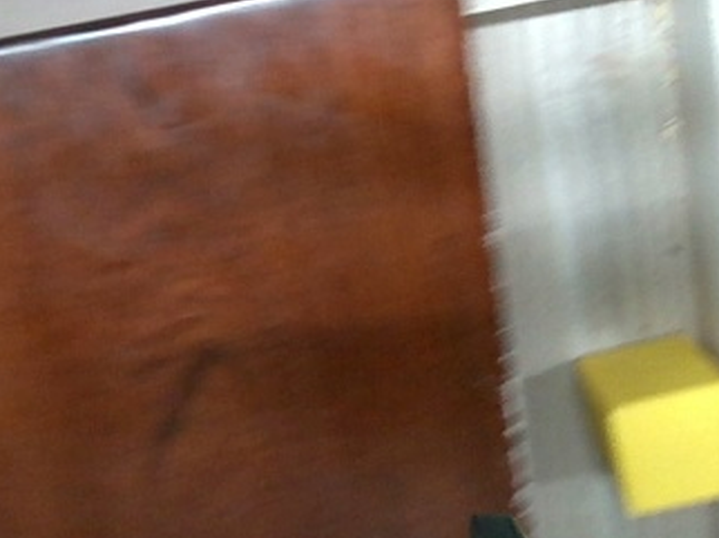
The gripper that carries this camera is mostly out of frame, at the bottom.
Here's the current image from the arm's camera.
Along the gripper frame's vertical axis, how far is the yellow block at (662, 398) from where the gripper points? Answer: 2.9 cm down
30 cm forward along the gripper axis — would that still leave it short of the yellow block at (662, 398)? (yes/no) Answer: no
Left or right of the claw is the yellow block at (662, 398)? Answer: right
